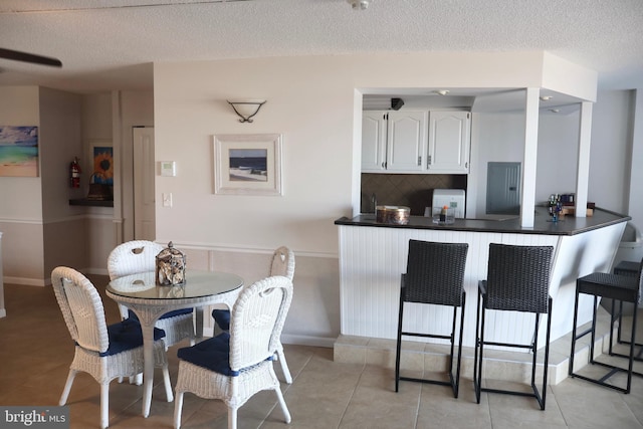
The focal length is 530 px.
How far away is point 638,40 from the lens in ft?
11.2

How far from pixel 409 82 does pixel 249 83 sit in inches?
49.8

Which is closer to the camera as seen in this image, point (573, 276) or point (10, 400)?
point (10, 400)

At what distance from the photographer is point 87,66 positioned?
4574mm

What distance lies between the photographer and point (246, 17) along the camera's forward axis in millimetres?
3086

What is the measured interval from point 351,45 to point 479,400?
2517mm

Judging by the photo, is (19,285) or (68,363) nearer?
(68,363)

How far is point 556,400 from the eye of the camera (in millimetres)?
3342

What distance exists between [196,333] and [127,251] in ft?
2.45

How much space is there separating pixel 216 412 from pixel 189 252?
1.72 metres

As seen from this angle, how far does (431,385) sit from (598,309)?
231 centimetres

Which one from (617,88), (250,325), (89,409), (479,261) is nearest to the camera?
(250,325)

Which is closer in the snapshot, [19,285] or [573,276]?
[573,276]

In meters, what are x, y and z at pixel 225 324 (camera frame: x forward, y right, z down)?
(3.41, -0.62, 0.71)

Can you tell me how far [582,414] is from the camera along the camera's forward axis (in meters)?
3.16

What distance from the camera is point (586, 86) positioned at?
4.39 meters

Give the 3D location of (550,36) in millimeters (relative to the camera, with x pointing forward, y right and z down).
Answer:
(3365, 1459, -1135)

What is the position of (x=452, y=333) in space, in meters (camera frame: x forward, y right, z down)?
(3.48, 0.86, 0.78)

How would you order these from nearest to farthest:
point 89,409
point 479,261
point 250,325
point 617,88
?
point 250,325, point 89,409, point 479,261, point 617,88

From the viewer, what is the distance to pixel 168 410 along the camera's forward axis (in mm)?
3115

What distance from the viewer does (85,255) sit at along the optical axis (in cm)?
665

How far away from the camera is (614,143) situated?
553 cm

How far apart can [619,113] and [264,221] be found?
3919mm
